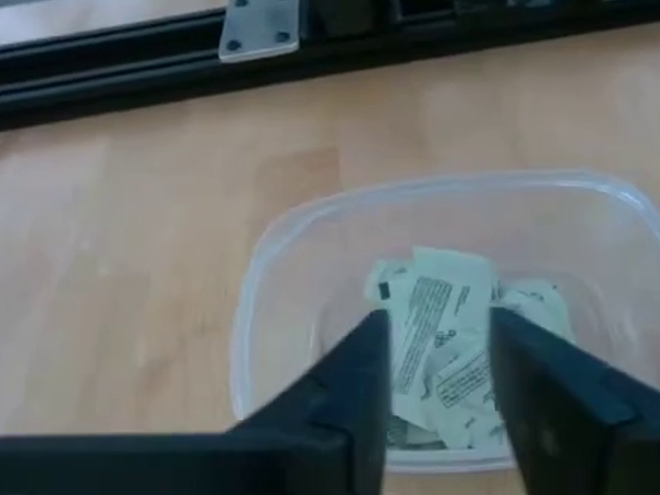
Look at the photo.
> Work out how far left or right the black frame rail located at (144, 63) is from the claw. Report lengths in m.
0.171 left
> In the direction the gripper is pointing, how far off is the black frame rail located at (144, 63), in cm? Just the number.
23.7
